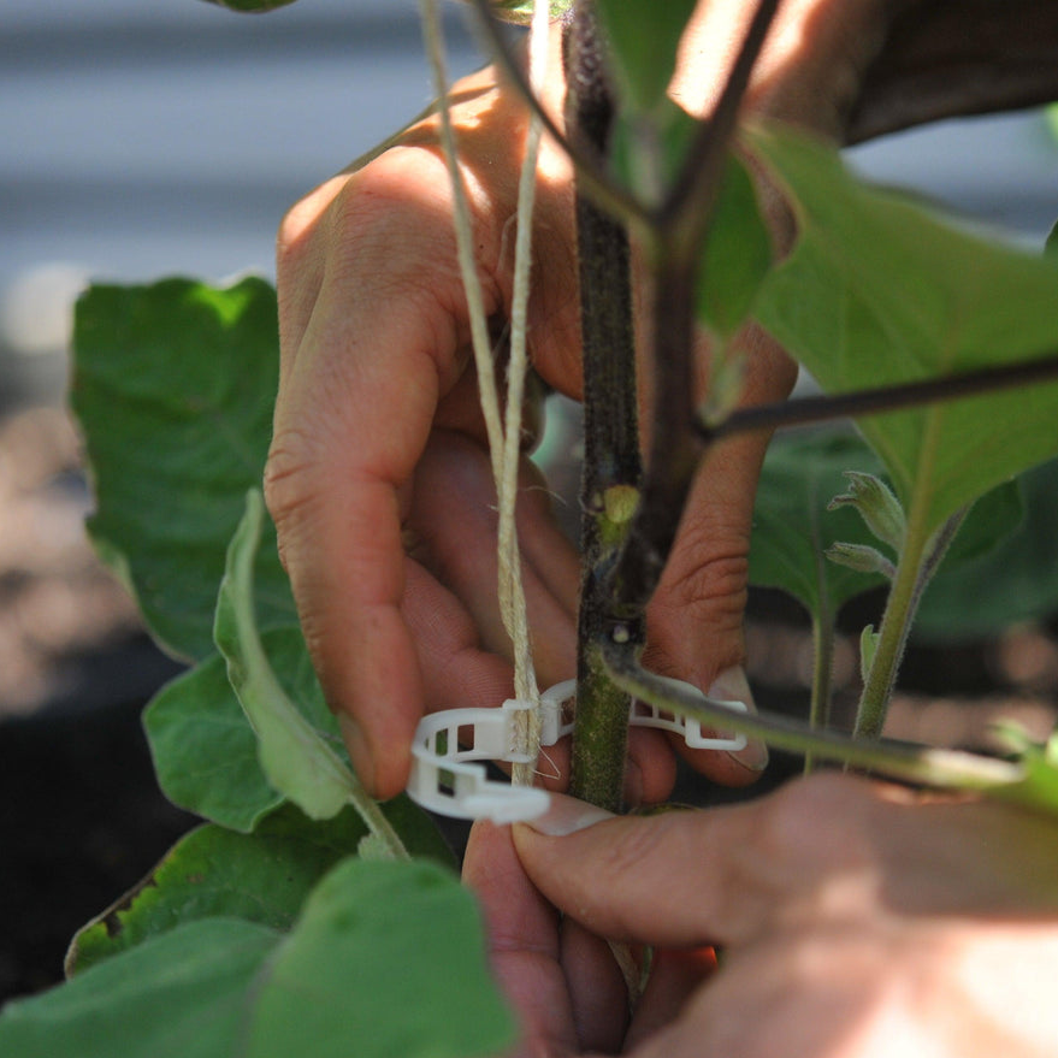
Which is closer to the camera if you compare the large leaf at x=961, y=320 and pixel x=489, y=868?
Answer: The large leaf at x=961, y=320 is the nearer one.
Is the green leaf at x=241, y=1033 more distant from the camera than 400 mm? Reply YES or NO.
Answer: NO.
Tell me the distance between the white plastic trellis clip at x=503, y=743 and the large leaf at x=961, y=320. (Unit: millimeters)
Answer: About 107 mm.
